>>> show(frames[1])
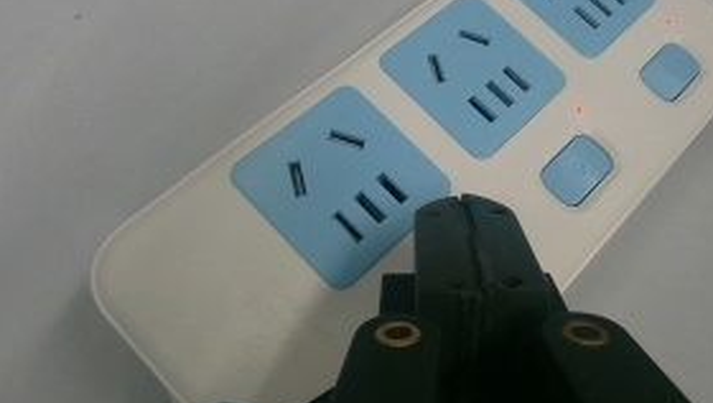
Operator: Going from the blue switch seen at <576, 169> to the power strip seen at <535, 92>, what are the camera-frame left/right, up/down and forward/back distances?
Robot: 0.8 cm left, then 1.8 cm up, then 0.5 cm forward.
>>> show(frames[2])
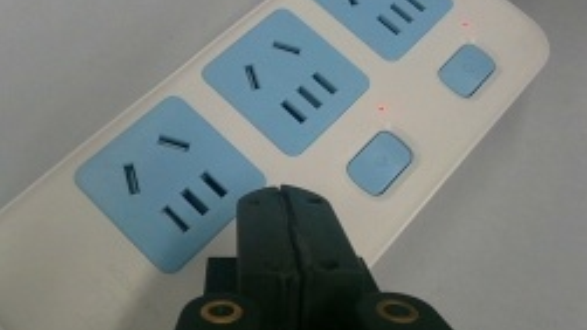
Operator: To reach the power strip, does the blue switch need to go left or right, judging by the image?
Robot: Left.
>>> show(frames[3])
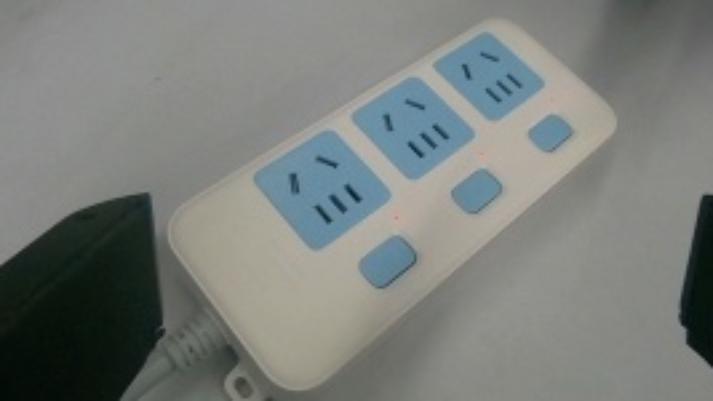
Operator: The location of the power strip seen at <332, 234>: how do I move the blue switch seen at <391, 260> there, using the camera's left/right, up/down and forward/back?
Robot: 1.9 cm left, then 0.8 cm up, then 0.1 cm forward.
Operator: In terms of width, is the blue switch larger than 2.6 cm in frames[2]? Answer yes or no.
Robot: No.
